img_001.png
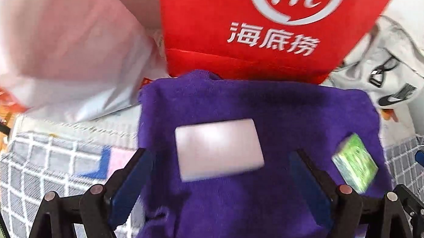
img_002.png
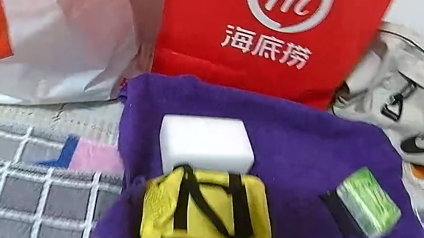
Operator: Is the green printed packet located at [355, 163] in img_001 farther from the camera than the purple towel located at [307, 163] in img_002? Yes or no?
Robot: no
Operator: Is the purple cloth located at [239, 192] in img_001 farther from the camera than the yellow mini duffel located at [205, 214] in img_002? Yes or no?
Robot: no
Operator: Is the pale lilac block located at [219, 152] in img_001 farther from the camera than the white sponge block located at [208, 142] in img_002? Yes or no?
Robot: no
